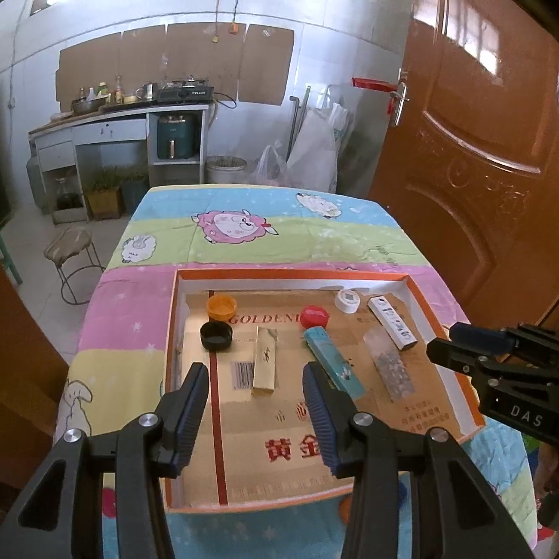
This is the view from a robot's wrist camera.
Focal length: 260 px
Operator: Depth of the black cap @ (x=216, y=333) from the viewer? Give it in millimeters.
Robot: 243 millimeters
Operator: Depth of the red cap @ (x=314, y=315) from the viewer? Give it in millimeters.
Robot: 273 millimeters
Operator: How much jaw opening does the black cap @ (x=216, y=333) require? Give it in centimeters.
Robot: 2.9 centimeters
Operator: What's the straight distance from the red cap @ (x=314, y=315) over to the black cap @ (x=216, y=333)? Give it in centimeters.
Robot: 10.3 centimeters
